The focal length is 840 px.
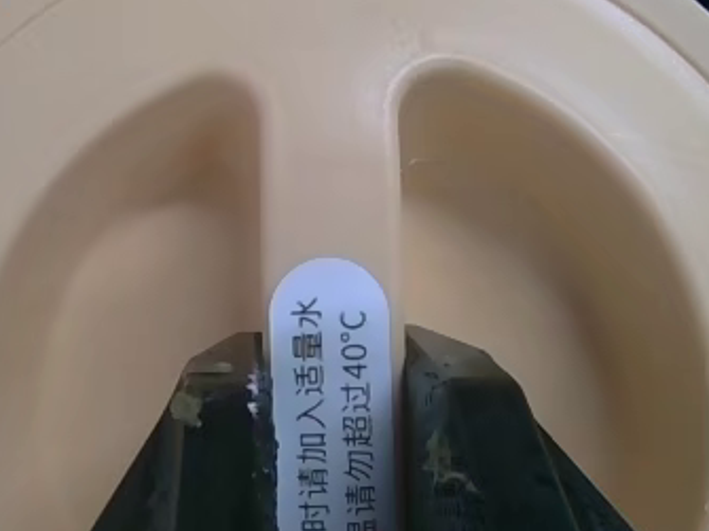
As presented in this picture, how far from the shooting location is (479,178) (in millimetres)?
117

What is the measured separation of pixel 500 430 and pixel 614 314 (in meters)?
0.042

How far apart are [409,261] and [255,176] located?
27mm

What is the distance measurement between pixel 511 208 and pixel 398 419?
1.55 inches

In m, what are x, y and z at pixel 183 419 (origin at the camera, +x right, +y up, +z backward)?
(-0.015, -0.014, -0.072)

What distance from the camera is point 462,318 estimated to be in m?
0.117

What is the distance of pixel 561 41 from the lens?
0.362 ft

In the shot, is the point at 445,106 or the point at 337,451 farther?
the point at 445,106

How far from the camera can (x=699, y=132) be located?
109mm

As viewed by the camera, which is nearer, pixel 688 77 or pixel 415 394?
pixel 415 394

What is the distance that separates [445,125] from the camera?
113 mm

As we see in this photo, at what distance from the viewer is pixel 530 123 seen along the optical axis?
0.109m

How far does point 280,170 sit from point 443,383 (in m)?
0.033

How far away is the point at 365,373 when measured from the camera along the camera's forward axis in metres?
0.091

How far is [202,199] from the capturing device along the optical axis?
0.116 metres

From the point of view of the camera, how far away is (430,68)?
0.348 ft

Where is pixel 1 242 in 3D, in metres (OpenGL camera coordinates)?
(-0.043, 0.003, -0.098)

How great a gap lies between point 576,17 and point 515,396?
55mm

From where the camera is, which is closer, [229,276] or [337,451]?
[337,451]

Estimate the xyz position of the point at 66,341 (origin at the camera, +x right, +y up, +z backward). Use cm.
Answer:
(-3.9, -1.0, -11.0)

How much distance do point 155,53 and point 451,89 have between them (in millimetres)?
37
